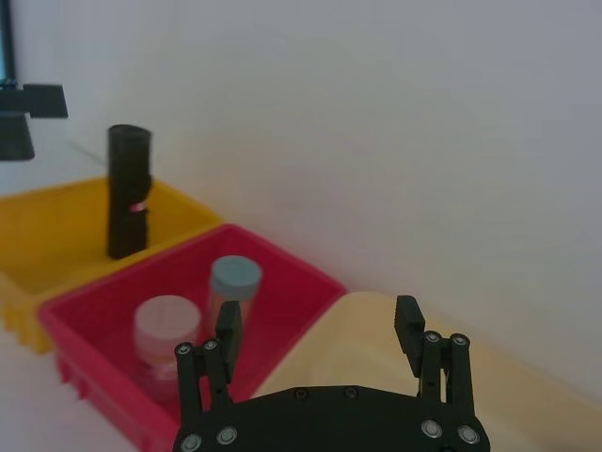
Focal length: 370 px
I want to know how far the spot at 348,65 is from the garbage bag seen at 128,188.
Answer:
279mm
I want to know how far the spot at 303,62 is from the spot at 489,376.
Answer:
396mm
I want to know how far the spot at 282,52 is from the spot at 99,102.
Answer:
345mm
I want to know how far the spot at 397,285 is from the spot at 192,214.
Answer:
288mm
Between the spot at 99,102 and the garbage bag seen at 128,188, which is further from where the shot was taken?
Answer:
the spot at 99,102
